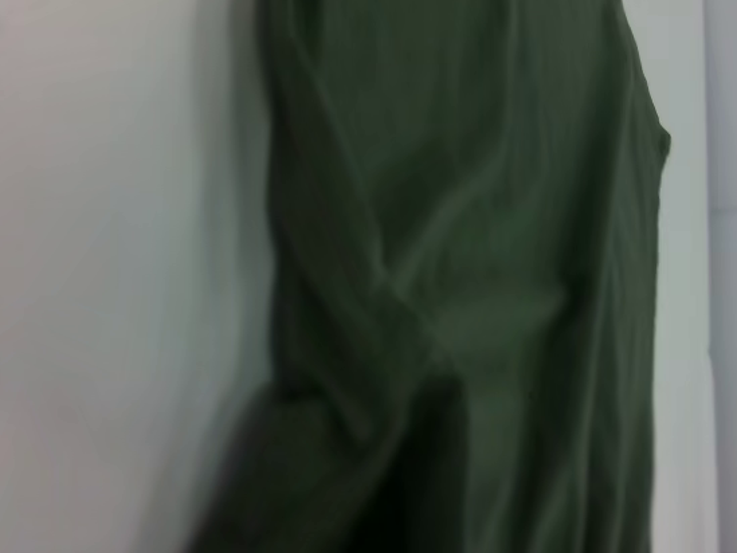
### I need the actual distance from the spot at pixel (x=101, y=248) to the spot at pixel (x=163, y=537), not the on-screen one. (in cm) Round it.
6

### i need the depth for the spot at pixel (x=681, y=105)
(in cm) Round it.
82

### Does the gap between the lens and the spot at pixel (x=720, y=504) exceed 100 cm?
no

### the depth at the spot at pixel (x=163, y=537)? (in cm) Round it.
17

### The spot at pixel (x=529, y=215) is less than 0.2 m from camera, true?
no

